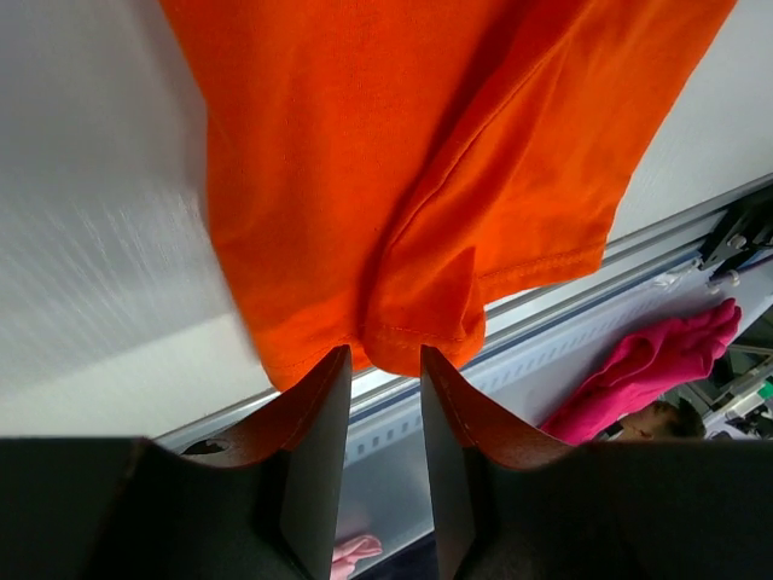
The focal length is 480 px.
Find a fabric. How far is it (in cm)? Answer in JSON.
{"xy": [672, 353], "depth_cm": 42.6}
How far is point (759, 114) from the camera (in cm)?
24.2
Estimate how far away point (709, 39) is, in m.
0.174
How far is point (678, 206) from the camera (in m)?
0.288
